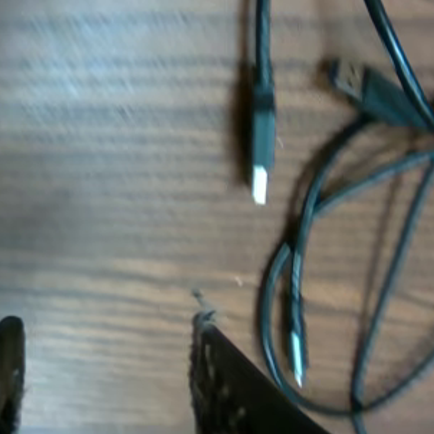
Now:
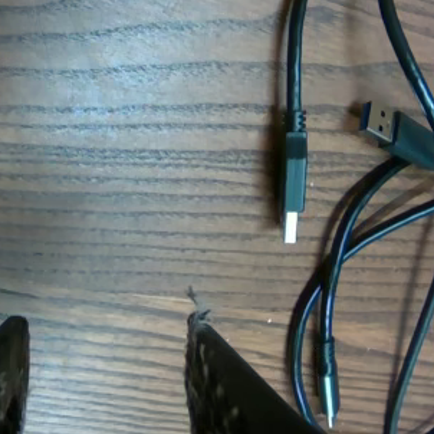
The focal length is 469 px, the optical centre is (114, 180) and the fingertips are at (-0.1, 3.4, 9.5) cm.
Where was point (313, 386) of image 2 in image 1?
[282, 347]
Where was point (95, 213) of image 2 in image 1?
[58, 175]
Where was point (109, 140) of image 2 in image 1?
[72, 98]
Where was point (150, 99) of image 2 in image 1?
[113, 54]
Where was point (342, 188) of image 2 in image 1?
[310, 145]
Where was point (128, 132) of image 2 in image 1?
[91, 90]
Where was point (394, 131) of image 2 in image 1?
[363, 88]
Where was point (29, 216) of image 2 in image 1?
out of view
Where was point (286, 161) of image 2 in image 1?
[255, 121]
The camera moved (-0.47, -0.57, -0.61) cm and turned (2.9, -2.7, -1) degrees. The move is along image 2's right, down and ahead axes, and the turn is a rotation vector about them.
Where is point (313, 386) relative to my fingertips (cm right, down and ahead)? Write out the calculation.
Match in image 1: (282, 347)
Lens distortion: small
Without the rotation = (282, 347) rotated by (-2.9, 2.7, 1) degrees = (308, 381)
Disparity in x = 308 - 313 = -5 px, too small to triangulate
Depth ≈ 20.5 cm
Right of the camera = (x - centre x) * depth / focal length = (313 - 114) * 20.5 / 469 = 8.7 cm
Down from the camera = (y - centre y) * depth / focal length = (386 - 180) * 20.5 / 469 = 9.0 cm
Offset = (right, down, depth) - fingertips = (8.7, 9.0, 20.5) - (-0.1, 3.4, 9.5) = (8.8, 5.6, 11.0) cm
Between the fingers? no
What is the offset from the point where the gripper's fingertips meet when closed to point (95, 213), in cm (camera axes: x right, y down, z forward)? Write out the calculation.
Match in image 1: (58, 175)
Lens distortion: small
Without the rotation = (58, 175) rotated by (-2.9, 2.7, 1) degrees = (80, 198)
Disparity in x = 80 - 95 = -15 px
Pixels from centre = 80 - 114 = -34 px
Depth = (focal length * move right - pixels from centre * move ahead) / disparity = (469 * (-0.47) - (-34) * (-0.61)) / (-15) = (-220.43 - 20.74) / (-15) = -241.17 / (-15) = 16.1 cm
Right of the camera = (x - centre x) * depth / focal length = (95 - 114) * 16.1 / 469 = -0.7 cm
Down from the camera = (y - centre y) * depth / focal length = (213 - 180) * 16.1 / 469 = 1.1 cm
Offset = (right, down, depth) - fingertips = (-0.7, 1.1, 16.1) - (-0.1, 3.4, 9.5) = (-0.6, -2.3, 6.6) cm
Between the fingers? no
